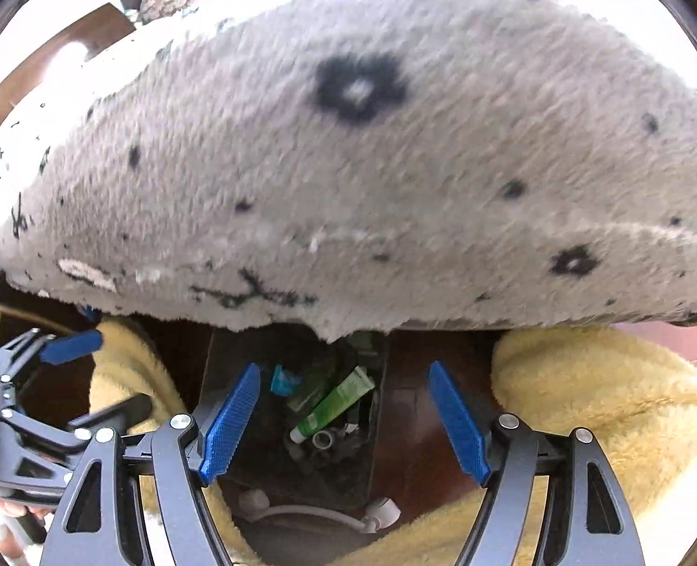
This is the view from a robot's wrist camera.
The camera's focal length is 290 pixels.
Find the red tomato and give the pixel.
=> I don't see any red tomato in this image.
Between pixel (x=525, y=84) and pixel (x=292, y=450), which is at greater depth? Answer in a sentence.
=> Pixel (x=292, y=450) is deeper.
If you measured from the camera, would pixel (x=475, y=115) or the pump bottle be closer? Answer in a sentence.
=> I can't spot any pump bottle.
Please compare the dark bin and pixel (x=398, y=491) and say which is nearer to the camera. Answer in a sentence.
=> The dark bin is nearer the lens.
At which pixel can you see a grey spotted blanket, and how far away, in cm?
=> (x=342, y=173), 9.2 cm
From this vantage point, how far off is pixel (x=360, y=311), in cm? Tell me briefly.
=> Close to 17.7 cm.
